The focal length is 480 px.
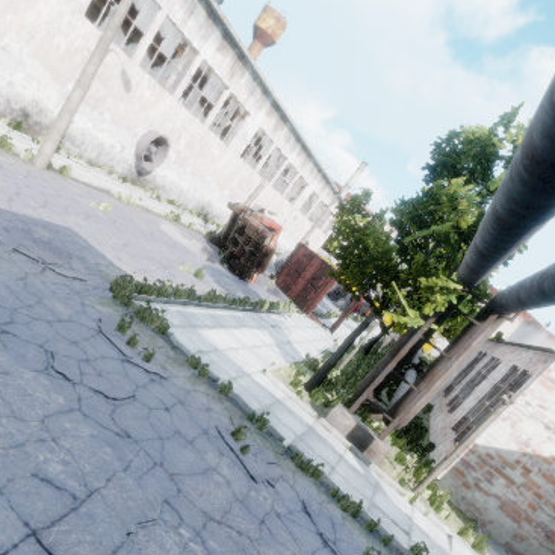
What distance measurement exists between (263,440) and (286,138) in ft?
118

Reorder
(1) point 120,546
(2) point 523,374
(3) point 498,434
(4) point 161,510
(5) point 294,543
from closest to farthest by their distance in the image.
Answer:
(1) point 120,546 → (4) point 161,510 → (5) point 294,543 → (3) point 498,434 → (2) point 523,374

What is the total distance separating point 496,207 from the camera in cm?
531

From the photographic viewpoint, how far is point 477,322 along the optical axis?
1233 cm

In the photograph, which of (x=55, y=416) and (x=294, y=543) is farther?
(x=294, y=543)

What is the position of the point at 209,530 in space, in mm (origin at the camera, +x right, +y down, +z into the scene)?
(-860, 3191, 5677)

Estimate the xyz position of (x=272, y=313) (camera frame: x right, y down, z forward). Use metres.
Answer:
(-0.33, 1.77, 22.44)

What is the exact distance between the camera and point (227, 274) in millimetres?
23818

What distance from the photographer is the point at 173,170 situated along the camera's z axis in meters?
31.9

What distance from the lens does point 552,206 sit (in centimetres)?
440

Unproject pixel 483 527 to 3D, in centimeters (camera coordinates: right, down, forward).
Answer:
(581, 720, 1395)

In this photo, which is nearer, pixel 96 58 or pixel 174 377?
pixel 174 377

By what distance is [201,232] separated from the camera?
31717mm

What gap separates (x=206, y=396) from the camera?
9236mm

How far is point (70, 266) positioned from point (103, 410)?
17.0 ft

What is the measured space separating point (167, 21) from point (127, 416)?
27378 mm

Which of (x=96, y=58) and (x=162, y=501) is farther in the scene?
(x=96, y=58)

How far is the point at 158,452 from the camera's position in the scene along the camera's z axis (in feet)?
21.1

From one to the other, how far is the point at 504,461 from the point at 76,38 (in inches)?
879

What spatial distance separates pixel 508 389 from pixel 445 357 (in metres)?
5.05

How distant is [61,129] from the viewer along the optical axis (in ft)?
55.6

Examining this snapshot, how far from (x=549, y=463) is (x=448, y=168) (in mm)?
8441

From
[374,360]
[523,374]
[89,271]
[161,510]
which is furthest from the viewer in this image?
[374,360]
